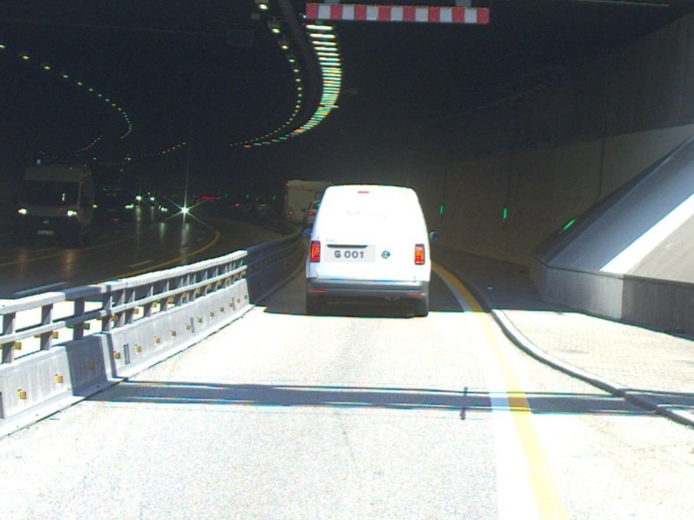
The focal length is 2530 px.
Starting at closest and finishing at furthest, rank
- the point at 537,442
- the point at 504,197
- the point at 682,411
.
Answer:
the point at 537,442 → the point at 682,411 → the point at 504,197

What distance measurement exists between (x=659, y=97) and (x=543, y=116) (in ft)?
67.5

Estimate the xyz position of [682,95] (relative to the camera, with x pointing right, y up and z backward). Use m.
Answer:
(5.93, 2.89, -45.13)

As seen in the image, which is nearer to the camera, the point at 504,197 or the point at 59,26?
the point at 59,26

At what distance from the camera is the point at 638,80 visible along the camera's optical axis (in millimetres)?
50957

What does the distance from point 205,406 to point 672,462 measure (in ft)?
14.7

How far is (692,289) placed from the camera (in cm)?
3331

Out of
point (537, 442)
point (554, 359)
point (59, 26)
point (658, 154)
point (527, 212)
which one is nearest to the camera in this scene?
point (537, 442)

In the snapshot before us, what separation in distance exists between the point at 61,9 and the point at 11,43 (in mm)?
11747

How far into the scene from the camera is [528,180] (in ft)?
236

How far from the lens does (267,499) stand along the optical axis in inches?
540

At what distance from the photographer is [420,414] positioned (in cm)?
1986

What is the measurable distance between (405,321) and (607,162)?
20860mm

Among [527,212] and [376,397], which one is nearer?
[376,397]

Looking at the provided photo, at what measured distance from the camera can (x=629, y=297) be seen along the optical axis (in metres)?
36.8

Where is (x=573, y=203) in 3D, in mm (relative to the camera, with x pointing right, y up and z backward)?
(5416, 1342, -61056)

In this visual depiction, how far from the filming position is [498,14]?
4156cm

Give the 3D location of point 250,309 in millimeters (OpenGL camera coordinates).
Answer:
(-1275, -645, -33429)

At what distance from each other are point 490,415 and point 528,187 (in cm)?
5190

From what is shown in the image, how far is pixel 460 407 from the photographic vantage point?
68.2 feet

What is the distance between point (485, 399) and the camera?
71.5 feet

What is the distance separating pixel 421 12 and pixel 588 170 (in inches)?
674

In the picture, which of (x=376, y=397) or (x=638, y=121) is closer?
(x=376, y=397)
